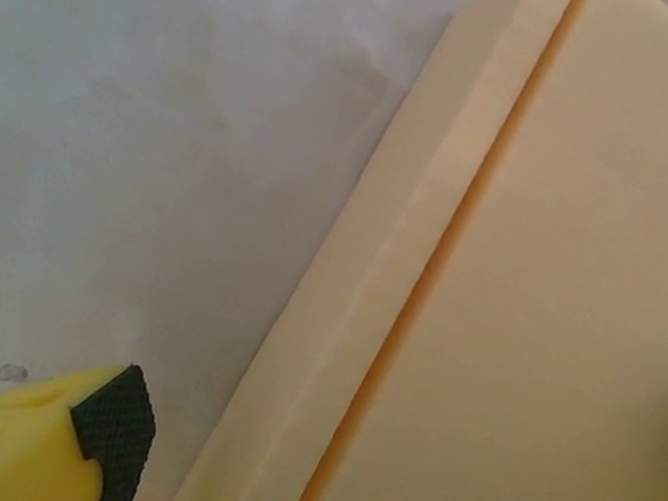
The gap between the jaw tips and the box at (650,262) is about 37 mm.
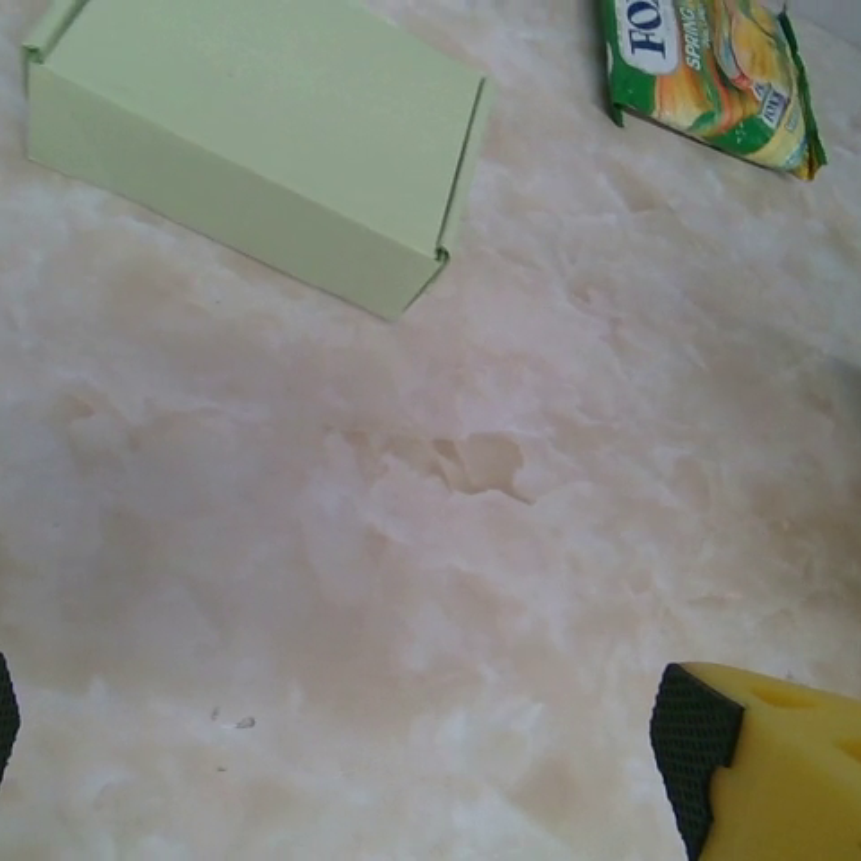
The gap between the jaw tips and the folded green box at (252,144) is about 193 mm.
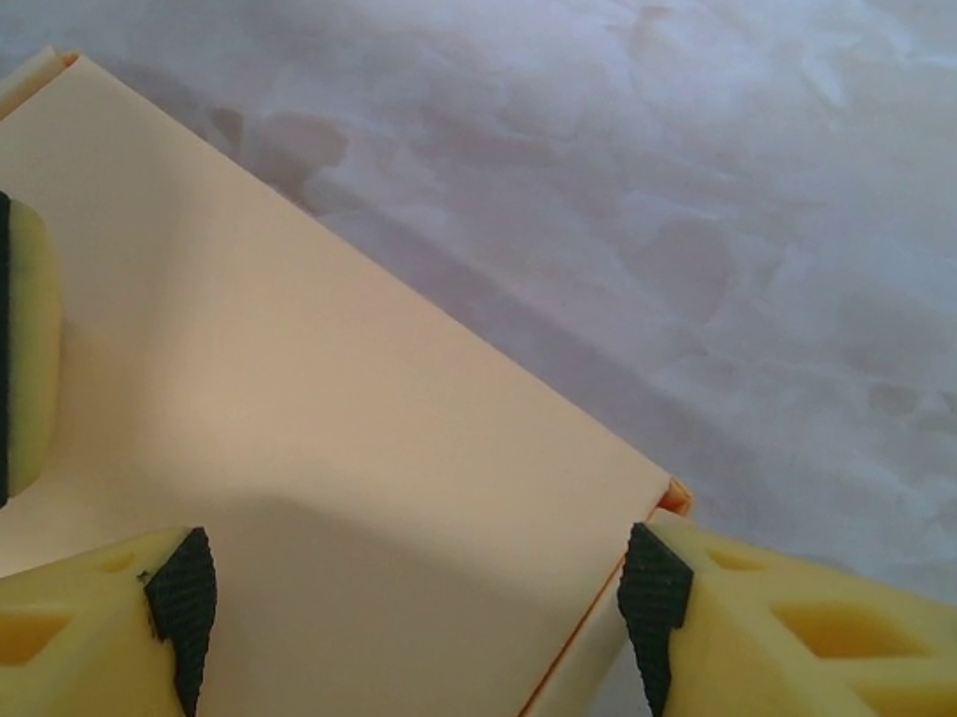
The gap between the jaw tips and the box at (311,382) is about 31 mm.
